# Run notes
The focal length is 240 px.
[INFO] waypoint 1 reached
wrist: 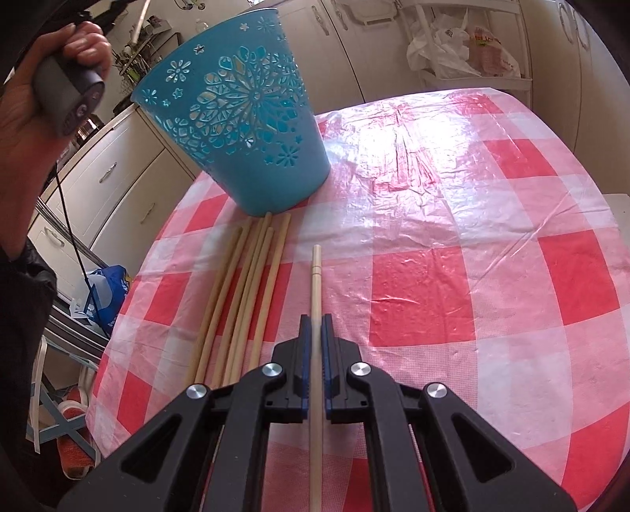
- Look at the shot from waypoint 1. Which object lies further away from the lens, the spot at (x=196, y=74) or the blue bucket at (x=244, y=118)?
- The blue bucket at (x=244, y=118).
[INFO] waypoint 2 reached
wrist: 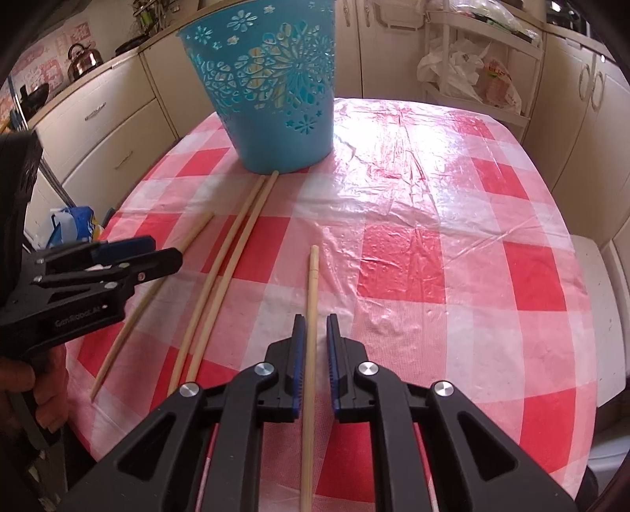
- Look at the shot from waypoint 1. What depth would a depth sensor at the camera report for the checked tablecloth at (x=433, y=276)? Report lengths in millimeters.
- 122 millimetres.
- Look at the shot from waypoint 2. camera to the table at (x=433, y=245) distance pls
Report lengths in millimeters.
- 152 millimetres.
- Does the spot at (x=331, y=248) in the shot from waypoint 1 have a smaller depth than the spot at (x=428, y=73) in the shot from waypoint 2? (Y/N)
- Y.
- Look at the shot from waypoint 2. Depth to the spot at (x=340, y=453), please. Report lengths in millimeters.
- 91 millimetres.
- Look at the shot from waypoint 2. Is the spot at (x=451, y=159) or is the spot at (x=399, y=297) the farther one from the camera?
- The spot at (x=451, y=159).
